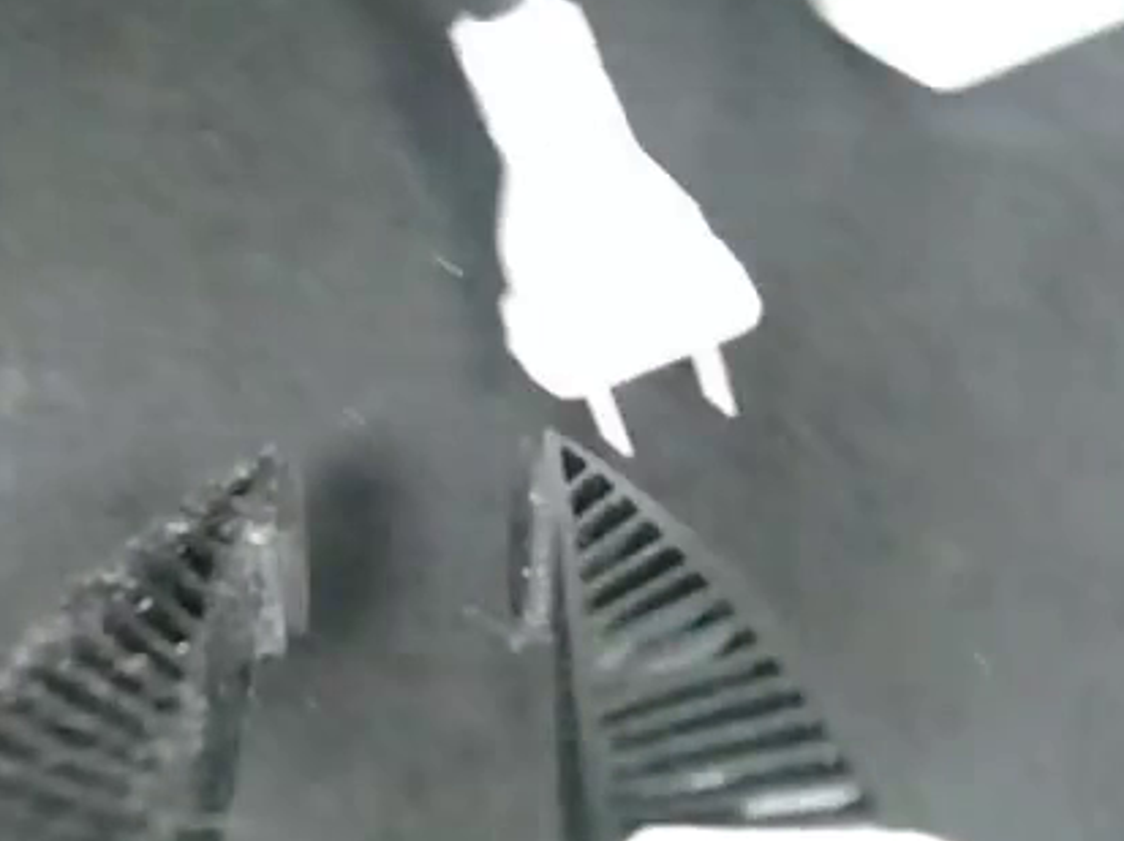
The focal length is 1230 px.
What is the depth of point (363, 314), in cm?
14.0
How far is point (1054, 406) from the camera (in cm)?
15.3
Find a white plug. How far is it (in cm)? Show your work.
Pixel: (621, 287)
Edge pixels: (452, 30), (663, 367)
Span in the image = √((663 - 452)² + (367 - 30)²) = 398 px
True span ≈ 4.5 cm
Depth = focal length · true span / span in the image = 1230 · 4.5 / 398 = 13.9 cm
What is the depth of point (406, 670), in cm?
16.1
